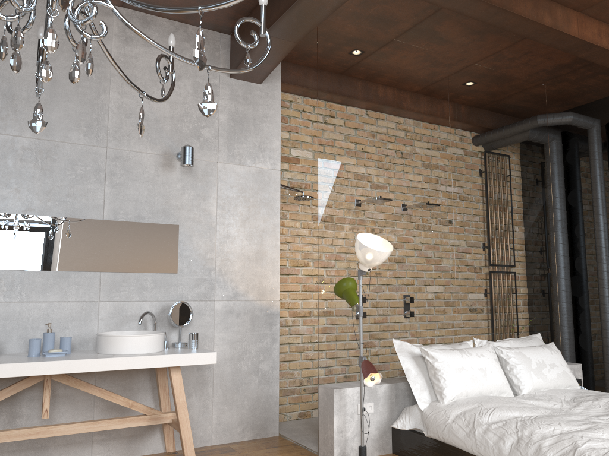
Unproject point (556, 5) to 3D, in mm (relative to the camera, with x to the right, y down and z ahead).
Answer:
(1913, -1691, 4005)

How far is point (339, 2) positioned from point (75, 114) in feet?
6.67

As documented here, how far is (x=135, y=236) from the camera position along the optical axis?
3.93m

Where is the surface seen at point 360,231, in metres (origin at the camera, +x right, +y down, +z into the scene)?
(0.45, 0.03, 4.19)

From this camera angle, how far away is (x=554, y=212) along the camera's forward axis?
612 centimetres

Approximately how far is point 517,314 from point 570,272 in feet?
5.38

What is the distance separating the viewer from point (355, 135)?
4.27m

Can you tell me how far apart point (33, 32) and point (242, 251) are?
7.25 feet

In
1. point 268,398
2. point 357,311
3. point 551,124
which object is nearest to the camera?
point 357,311

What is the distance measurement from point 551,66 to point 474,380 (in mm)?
3234

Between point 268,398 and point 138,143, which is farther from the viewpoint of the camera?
point 268,398

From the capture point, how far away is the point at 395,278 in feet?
14.1

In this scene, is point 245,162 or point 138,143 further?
point 245,162

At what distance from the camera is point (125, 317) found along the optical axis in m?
3.84

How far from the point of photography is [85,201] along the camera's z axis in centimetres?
380

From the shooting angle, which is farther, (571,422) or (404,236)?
(404,236)

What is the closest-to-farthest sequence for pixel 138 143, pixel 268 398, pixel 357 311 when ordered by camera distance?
1. pixel 357 311
2. pixel 138 143
3. pixel 268 398

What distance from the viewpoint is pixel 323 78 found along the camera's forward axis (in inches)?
164

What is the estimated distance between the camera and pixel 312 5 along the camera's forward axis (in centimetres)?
352

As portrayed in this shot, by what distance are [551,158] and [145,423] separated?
5.23 m

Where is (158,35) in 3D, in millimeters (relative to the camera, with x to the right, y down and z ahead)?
(-1163, -1533, 4201)

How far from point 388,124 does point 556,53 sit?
1815mm

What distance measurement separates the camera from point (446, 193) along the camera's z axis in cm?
470
